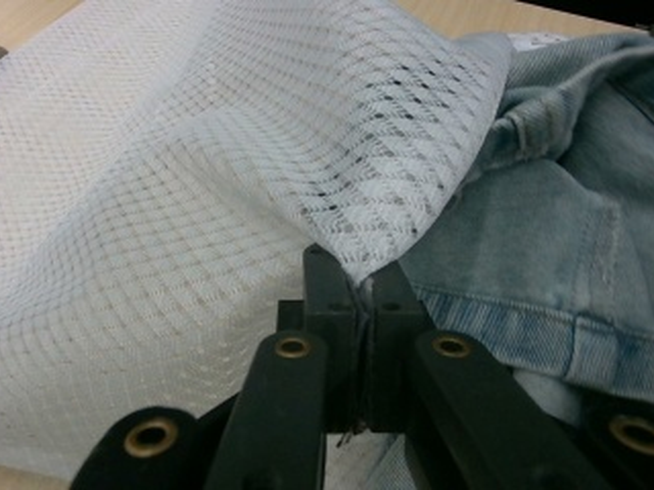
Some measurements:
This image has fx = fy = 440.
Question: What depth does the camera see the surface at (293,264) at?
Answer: 0.13 m

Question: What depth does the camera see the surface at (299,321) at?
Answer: 0.09 m

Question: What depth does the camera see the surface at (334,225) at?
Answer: 0.11 m

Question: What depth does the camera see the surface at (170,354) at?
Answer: 0.15 m

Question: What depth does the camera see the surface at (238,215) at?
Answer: 0.16 m

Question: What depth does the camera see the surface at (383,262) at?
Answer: 0.10 m

